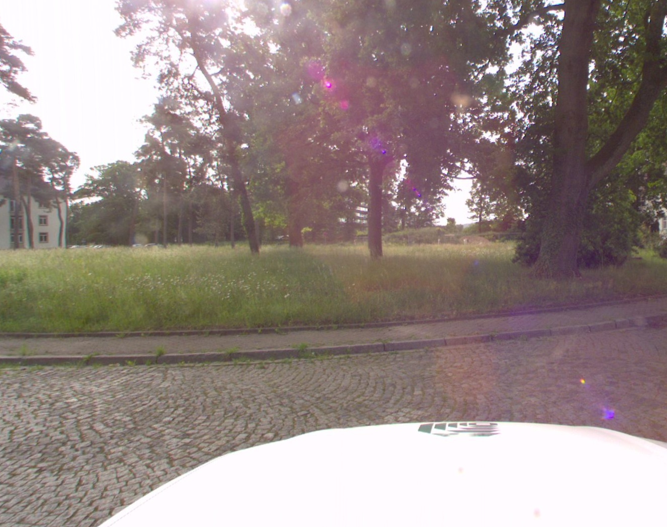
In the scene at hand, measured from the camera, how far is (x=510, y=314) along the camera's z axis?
911 cm

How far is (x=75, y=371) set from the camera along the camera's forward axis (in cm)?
763

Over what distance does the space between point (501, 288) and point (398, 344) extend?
4.33 metres

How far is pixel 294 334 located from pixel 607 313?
601 centimetres

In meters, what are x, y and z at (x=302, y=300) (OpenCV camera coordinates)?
(-0.54, 0.79, 11.12)

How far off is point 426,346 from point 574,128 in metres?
7.60

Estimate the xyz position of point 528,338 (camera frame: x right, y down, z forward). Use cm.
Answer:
(317, 122, 744)

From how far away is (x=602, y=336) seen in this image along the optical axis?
23.7 ft

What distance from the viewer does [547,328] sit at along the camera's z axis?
7.86m

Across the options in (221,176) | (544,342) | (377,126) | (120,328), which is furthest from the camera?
(221,176)

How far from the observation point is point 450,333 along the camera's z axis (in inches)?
312

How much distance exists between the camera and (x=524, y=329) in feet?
25.7

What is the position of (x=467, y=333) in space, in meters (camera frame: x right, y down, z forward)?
(2.25, 1.15, 7.84)

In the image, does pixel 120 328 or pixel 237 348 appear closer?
pixel 237 348

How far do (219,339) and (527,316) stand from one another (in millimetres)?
5535

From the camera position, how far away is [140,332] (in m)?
9.45

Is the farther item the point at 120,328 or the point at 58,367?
the point at 120,328

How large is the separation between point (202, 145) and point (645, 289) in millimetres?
28058

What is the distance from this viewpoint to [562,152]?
454 inches

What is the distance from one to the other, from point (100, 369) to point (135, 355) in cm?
45

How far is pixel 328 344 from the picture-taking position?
7764mm

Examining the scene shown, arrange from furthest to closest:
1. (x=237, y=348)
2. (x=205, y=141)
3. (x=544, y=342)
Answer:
(x=205, y=141)
(x=237, y=348)
(x=544, y=342)
